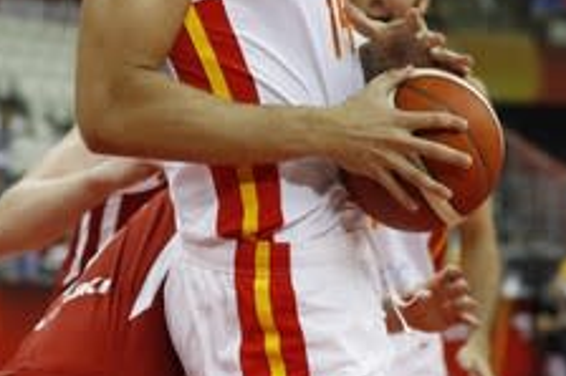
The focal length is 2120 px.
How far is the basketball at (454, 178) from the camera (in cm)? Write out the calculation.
Edges: (473, 82), (386, 226)
Real size ~ 30.1 cm
Size in the image = sqrt((473 - 386)**2 + (226 - 82)**2) = 168 px
Distance from the camera = focal length * real size / size in the image = 2120 * 30.1 / 168 = 379.8 cm
